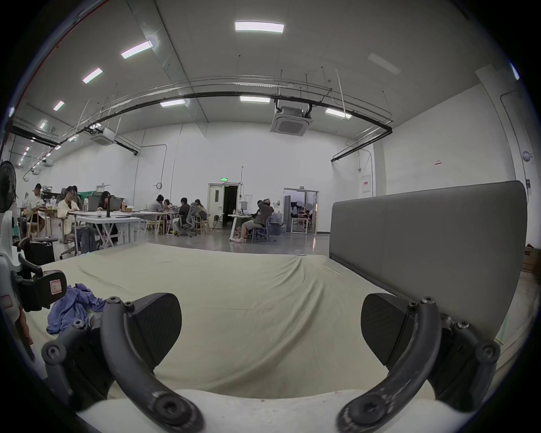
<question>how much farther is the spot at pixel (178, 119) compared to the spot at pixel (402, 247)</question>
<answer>Roughly 562 cm</answer>
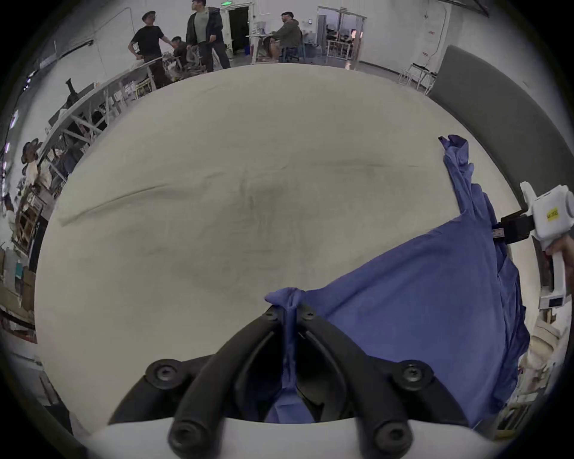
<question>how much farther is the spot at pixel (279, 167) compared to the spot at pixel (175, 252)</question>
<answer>Roughly 6 cm</answer>
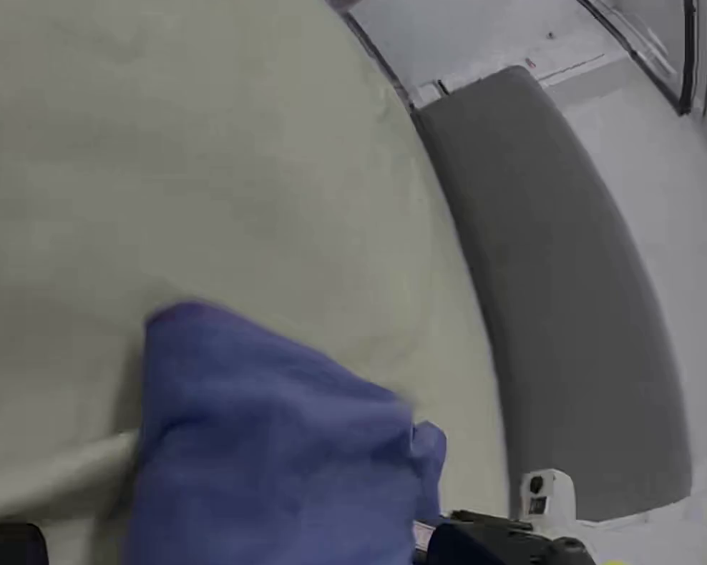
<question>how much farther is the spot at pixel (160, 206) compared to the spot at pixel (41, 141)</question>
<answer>Roughly 5 cm</answer>
